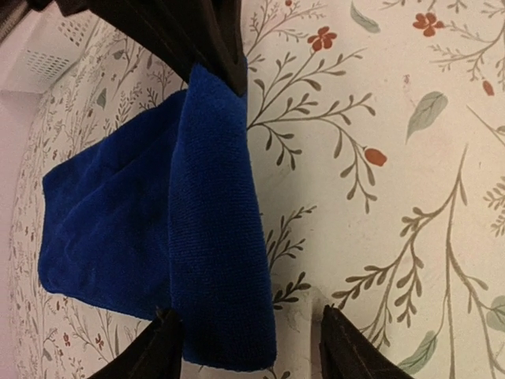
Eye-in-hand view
Does moving the gripper forward 60 cm result in the fingertips passing the basket at pixel (46, 43)?
Yes
If we want the gripper closer to the basket at pixel (46, 43), do we nudge it right or left?
Left
To bring the basket at pixel (46, 43) to the layered blue cloth at pixel (153, 223), should the robot move it toward the left or the right side of the image?
Right
To get the layered blue cloth at pixel (153, 223) to the basket at pixel (46, 43), which way does it have to go in the frame: down or up?
Up
Benchmarked against the layered blue cloth at pixel (153, 223), is the basket at pixel (46, 43) farther or closer from the viewer's standpoint?
Farther
